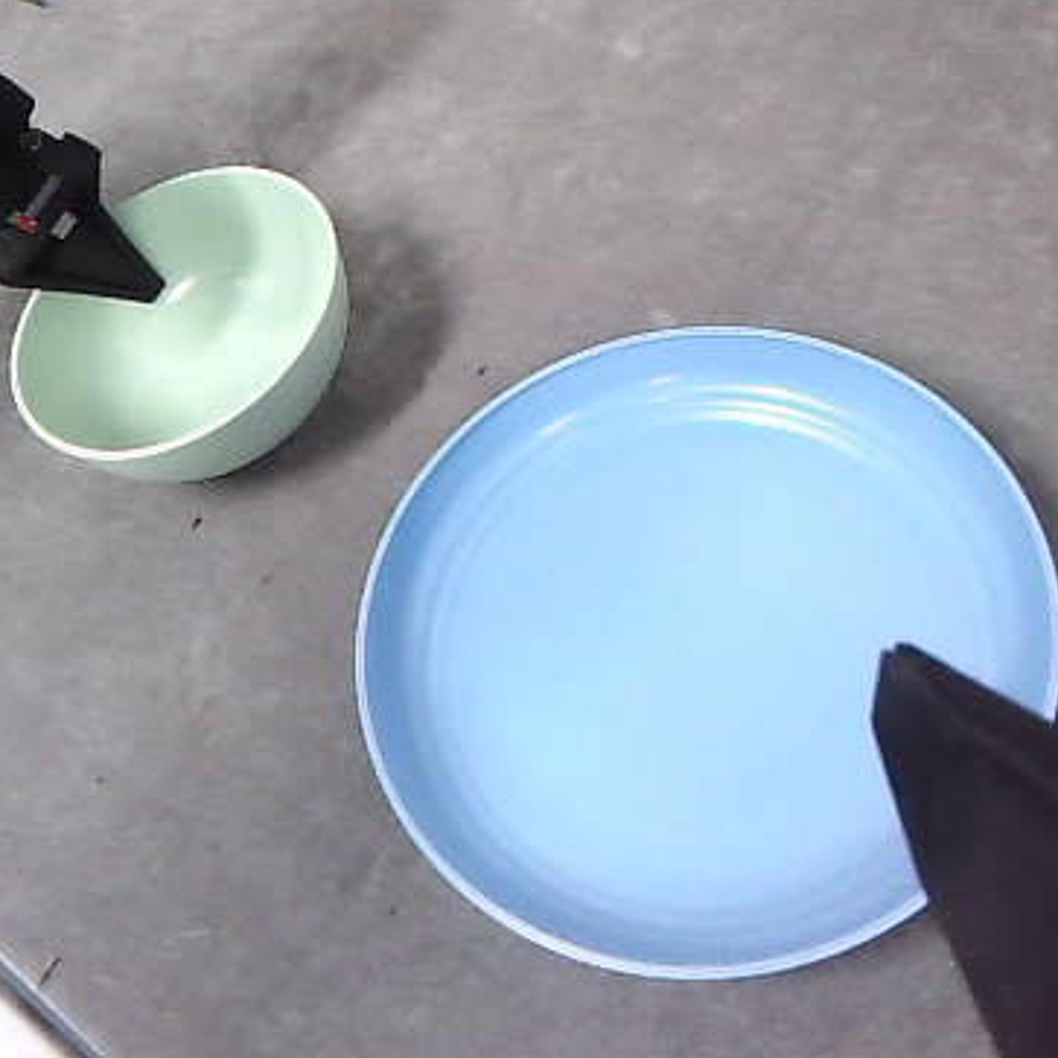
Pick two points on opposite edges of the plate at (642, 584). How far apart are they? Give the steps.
Real size ≈ 19.5 cm
Opposite edges: (510, 925), (889, 368)
Apparent size = √((889 − 510)² + (925 − 368)²) = 674 px
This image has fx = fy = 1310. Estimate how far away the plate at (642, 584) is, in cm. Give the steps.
Depth = focal length × real size ÷ apparent size = 1310 × 19.5 ÷ 674 = 37.9 cm
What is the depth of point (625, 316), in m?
0.475
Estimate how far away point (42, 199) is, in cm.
47.8
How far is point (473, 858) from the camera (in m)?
0.368
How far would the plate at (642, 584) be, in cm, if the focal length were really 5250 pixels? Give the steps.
Depth = focal length × real size ÷ apparent size = 5250 × 19.5 ÷ 674 = 151.9 cm
